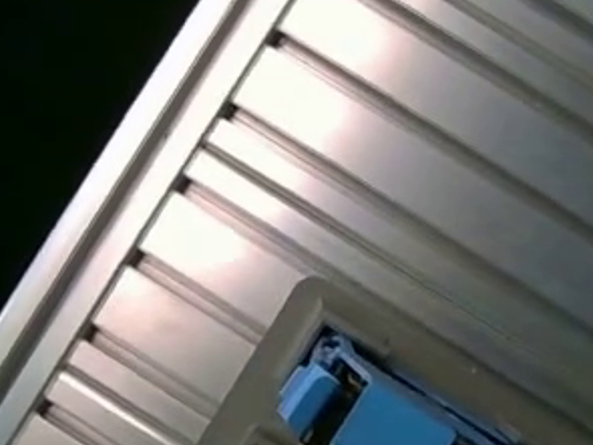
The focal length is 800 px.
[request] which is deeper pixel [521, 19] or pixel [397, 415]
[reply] pixel [521, 19]
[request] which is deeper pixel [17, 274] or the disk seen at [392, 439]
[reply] pixel [17, 274]
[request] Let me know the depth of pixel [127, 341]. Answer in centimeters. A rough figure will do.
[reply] 36 cm
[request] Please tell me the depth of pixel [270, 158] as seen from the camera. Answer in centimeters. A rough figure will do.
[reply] 37 cm
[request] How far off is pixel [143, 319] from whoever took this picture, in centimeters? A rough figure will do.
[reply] 36 cm
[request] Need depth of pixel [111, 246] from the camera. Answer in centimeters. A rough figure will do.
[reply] 37 cm
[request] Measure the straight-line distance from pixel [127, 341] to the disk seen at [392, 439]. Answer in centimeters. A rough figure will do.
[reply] 19 cm
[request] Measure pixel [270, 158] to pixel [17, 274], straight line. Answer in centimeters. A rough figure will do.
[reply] 90 cm
